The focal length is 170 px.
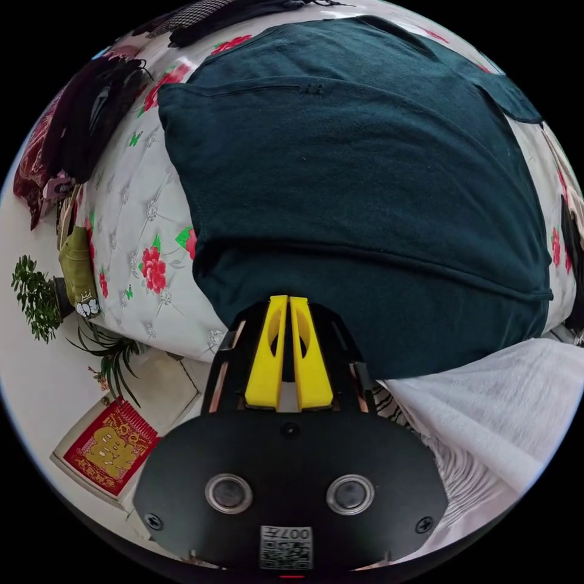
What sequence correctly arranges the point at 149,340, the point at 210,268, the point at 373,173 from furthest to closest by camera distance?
1. the point at 149,340
2. the point at 210,268
3. the point at 373,173

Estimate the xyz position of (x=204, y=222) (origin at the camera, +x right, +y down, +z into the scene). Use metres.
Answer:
(-0.117, -0.095, 0.189)

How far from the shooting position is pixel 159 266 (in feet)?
0.855

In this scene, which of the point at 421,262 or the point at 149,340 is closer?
the point at 421,262

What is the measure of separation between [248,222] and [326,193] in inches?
3.67

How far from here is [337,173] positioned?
14.9 centimetres

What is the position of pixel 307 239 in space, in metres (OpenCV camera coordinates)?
(0.012, -0.061, 0.177)

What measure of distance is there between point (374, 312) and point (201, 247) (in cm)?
23.4

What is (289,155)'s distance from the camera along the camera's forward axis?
0.493 ft

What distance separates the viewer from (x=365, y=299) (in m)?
0.191

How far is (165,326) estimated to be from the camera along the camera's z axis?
299 mm

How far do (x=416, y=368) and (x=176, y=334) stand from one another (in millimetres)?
439

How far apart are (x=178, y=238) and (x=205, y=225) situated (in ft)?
0.301

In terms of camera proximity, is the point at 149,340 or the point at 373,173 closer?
the point at 373,173

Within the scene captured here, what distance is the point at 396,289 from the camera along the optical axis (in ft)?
0.588

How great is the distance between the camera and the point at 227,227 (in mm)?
187

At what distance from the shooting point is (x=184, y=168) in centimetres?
16.2

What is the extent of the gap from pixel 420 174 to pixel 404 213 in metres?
0.053

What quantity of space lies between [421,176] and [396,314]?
0.540 feet

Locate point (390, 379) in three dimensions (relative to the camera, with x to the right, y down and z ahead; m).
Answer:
(0.146, 0.128, 0.220)

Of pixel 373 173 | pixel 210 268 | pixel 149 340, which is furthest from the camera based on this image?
pixel 149 340

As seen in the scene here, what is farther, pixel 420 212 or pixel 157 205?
pixel 157 205

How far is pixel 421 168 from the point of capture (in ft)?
0.404
